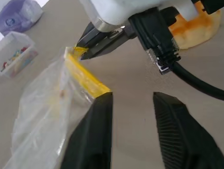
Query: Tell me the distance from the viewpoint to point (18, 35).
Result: It's about 42.6 cm away.
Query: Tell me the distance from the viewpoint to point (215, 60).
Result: It's about 19.3 cm away.
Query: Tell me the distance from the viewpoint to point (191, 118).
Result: It's about 7.0 cm away.
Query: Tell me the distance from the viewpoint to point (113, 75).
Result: It's about 25.0 cm away.
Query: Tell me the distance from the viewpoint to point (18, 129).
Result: It's about 26.4 cm away.
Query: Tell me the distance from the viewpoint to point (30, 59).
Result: It's about 41.7 cm away.
